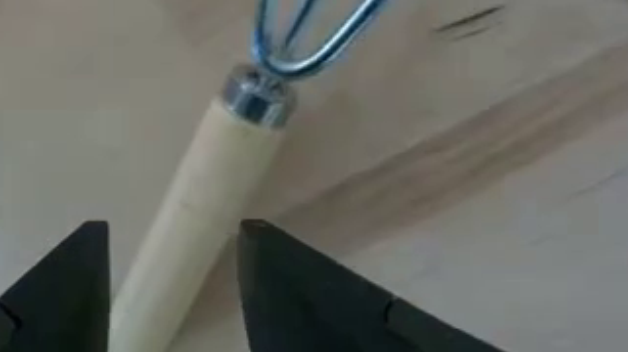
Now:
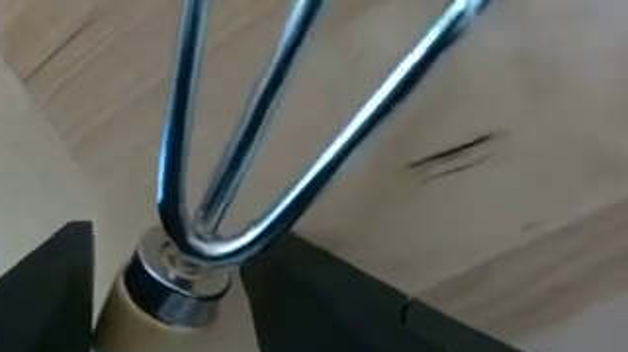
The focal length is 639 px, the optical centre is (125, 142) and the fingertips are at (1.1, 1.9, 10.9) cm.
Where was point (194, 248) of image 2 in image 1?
[276, 68]
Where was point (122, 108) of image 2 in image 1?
out of view
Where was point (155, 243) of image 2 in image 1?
[243, 72]
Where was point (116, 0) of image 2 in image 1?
out of view
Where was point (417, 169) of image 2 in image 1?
[442, 33]
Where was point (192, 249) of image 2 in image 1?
[274, 68]
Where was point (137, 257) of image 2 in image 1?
[232, 79]
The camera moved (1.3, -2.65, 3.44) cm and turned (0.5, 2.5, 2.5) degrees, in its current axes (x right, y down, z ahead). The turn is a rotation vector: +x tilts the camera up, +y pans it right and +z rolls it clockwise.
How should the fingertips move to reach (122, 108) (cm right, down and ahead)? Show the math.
Same point in image 1: out of view, so can't triangulate
Depth by eye ≈ 9.8 cm
Right of the camera = (x - centre x) × depth / focal length = (122 - 125) × 9.8 / 639 = 0.0 cm
Down from the camera = (y - centre y) × depth / focal length = (108 - 142) × 9.8 / 639 = -0.5 cm
From the fingertips = (right, down, depth) - fingertips = (0.0, -0.5, 9.8) - (1.1, 1.9, 10.9) = (-1.1, -2.4, -1.1) cm
If I closed now, would that point be between the fingertips? no
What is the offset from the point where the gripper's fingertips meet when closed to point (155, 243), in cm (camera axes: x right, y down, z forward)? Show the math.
Same point in image 1: (243, 72)
Lens distortion: small
Without the rotation = (243, 72) rotated by (-0.5, -2.5, -2.5) degrees = (211, 74)
Disparity in y = 74 - 243 = -169 px
Pixels from centre = 74 - 142 = -68 px
Depth = (focal length × move down - pixels from centre × move ahead) / disparity = (639 × (-2.65) - (-68) × 3.44) / (-169) = (-1693.35 - (-233.92)) / (-169) = -1459.43 / (-169) = 8.6 cm
Right of the camera = (x - centre x) × depth / focal length = (155 - 125) × 8.6 / 639 = 0.4 cm
Down from the camera = (y - centre y) × depth / focal length = (243 - 142) × 8.6 / 639 = 1.4 cm
From the fingertips = (right, down, depth) - fingertips = (0.4, 1.4, 8.6) - (1.1, 1.9, 10.9) = (-0.7, -0.5, -2.3) cm
If I closed now, would that point be between the fingertips? maybe
